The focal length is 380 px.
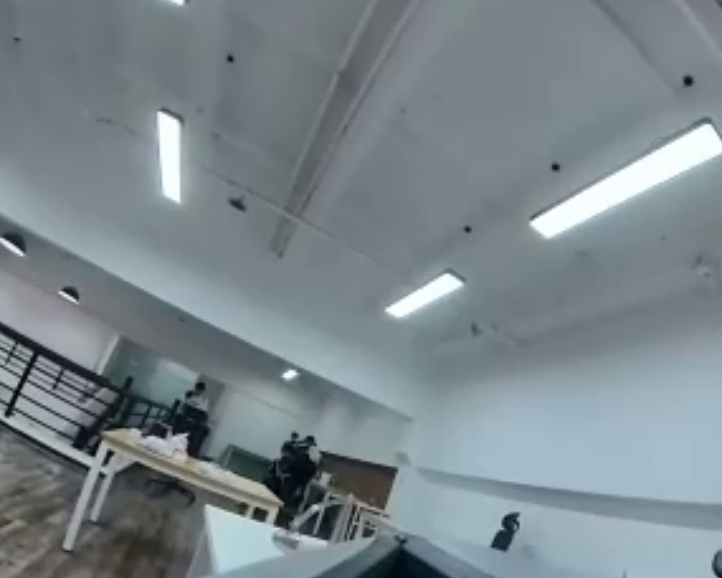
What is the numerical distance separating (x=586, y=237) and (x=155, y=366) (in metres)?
6.12

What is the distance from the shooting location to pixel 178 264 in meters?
4.58

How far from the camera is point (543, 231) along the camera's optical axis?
229.1 cm

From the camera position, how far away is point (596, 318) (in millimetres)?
3220

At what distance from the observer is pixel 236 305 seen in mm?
4704

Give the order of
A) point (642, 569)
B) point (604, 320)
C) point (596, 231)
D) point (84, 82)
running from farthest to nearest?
point (84, 82) > point (604, 320) > point (596, 231) > point (642, 569)

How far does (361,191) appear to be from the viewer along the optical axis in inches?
143.89

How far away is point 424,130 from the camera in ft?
9.21

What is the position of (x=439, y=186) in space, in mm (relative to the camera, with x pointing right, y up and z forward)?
(653, 881, 3189)

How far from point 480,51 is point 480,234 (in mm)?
1644

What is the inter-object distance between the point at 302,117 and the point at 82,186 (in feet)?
10.57

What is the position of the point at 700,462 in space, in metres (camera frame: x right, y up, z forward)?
(2.200, -1.054, 1.752)

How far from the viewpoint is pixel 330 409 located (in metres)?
6.05

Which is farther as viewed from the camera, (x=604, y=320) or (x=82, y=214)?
(x=82, y=214)

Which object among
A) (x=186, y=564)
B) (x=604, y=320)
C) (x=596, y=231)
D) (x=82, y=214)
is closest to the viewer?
(x=186, y=564)

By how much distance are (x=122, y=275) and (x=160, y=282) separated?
47.3cm

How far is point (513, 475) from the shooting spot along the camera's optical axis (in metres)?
3.19

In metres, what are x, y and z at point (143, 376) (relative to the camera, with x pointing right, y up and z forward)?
(-3.505, -1.301, 5.589)

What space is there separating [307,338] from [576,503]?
3.60 metres

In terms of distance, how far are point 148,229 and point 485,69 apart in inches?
164.52

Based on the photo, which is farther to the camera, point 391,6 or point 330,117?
point 330,117

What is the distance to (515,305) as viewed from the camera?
155.38 inches
